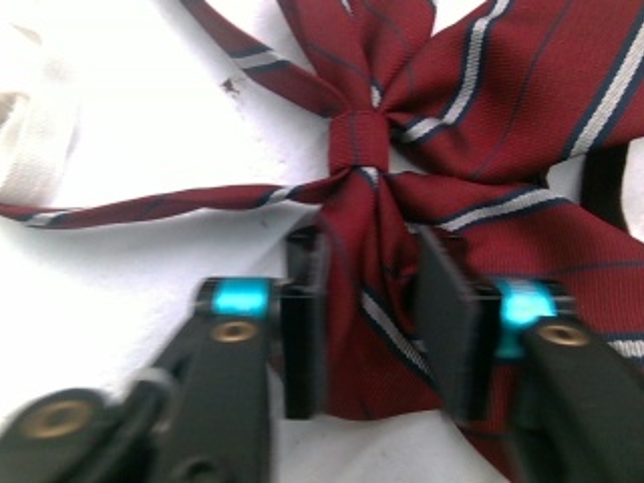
[INFO] range to the spot at pixel (x=176, y=105): 12.8 cm
[INFO] shallower of the spot at pixel (x=333, y=385) and the spot at pixel (x=498, y=296): the spot at pixel (x=498, y=296)
[INFO] the spot at pixel (x=252, y=210) range from camera: 12.1 cm
[INFO] depth order the spot at pixel (x=578, y=353) vs the spot at pixel (x=518, y=252) - farther: the spot at pixel (x=518, y=252)
